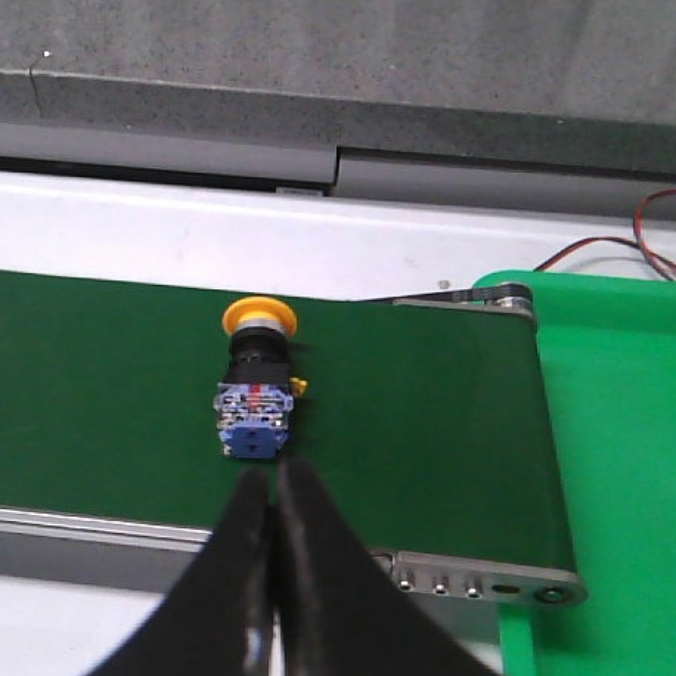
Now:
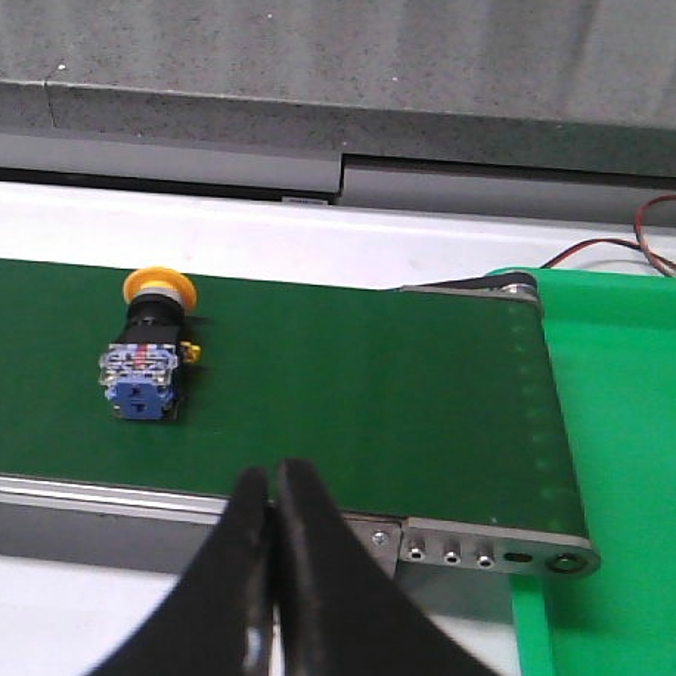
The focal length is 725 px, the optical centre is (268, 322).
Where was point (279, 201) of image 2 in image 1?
[273, 192]
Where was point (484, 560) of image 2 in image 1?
[473, 592]
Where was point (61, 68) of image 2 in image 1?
[46, 55]
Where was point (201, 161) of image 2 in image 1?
[193, 151]
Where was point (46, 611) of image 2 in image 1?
[41, 633]
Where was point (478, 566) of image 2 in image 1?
[467, 596]
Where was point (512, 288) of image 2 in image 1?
[507, 302]
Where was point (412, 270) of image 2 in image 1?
[408, 269]
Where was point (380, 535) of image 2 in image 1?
hidden
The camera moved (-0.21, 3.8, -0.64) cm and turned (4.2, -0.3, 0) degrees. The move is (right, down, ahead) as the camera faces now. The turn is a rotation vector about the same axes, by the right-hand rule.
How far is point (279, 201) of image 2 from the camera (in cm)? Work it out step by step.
In image 1: (273, 192)
Lens distortion: small
Without the rotation = (273, 192) rotated by (-4.2, 0.3, 0) degrees = (277, 246)
Disparity in y = 246 − 201 = 45 px
Pixels from centre = 246 − 322 = -76 px
Depth = (focal length × move down − pixels from centre × move ahead) ÷ disparity = (725 × 3.8 − (-76) × (-0.64)) ÷ 45 = (2755 − 48.64) ÷ 45 = 2706.36 ÷ 45 = 60.1 cm
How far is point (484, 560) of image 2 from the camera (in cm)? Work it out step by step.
In image 1: (473, 592)
Lens distortion: small
Without the rotation = (473, 592) rotated by (-4.2, 0.3, 0) degrees = (484, 655)
Disparity in y = 655 − 560 = 95 px
Pixels from centre = 655 − 322 = 333 px
Depth = (focal length × move down − pixels from centre × move ahead) ÷ disparity = (725 × 3.8 − 333 × (-0.64)) ÷ 95 = (2755 − (-213.12)) ÷ 95 = 2968.12 ÷ 95 = 31.2 cm
